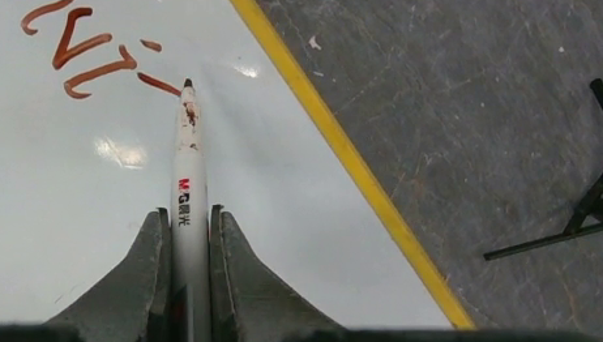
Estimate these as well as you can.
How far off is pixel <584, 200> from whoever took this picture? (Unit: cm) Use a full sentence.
In this image, the depth of pixel <584, 200> is roughly 51.8 cm.
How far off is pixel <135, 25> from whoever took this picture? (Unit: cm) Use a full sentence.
In this image, the depth of pixel <135, 25> is roughly 18.8 cm.
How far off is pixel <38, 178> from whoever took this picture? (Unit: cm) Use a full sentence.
In this image, the depth of pixel <38, 178> is roughly 21.7 cm.
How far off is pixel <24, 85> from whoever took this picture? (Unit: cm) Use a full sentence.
In this image, the depth of pixel <24, 85> is roughly 20.1 cm.
